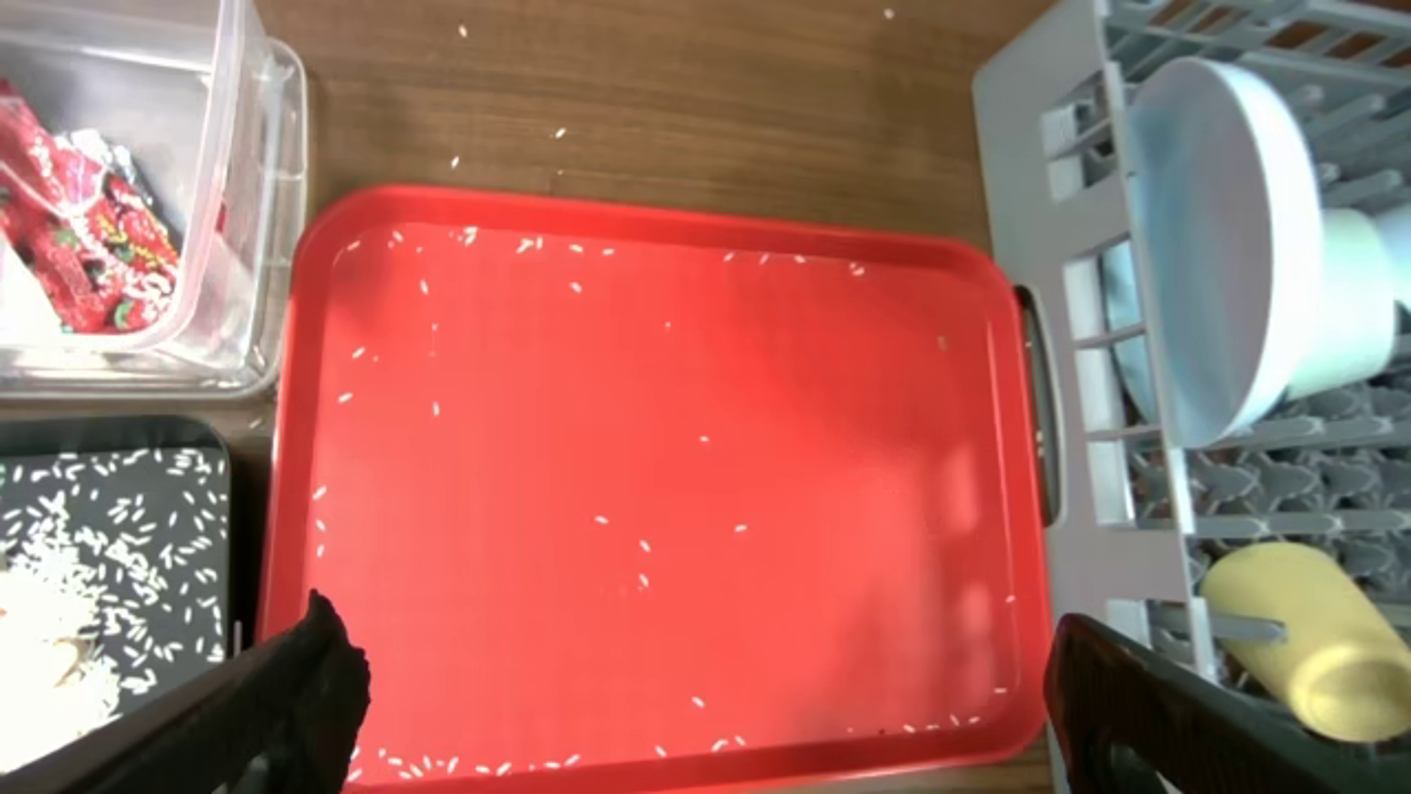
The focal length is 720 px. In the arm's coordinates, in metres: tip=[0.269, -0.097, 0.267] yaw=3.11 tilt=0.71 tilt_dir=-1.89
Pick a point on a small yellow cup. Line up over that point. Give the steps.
Small yellow cup: pixel (1334, 671)
Spot straight below the gripper: (568, 581)
Error right in the image ≈ 0.377 m
Error up in the image ≈ -0.040 m
Image right, in the arm's axes = (cos(yaw), sin(yaw)) = (cos(3.11), sin(3.11)) = (-1.000, 0.032)
Image up, in the arm's axes = (-sin(yaw), cos(yaw)) = (-0.032, -1.000)
Move = error right * image right + error up * image up = 0.377 * (-1.000, 0.032) + (-0.040) * (-0.032, -1.000) = (-0.376, 0.052) m
Target = tip + move = (0.269, -0.097) + (-0.376, 0.052) = (-0.107, -0.045) m
Length of the move = sqrt((-0.376)^2 + 0.052^2) = 0.380 m
Lined up before moving (within 0.02 m)? 0.380 >= 0.02, so no
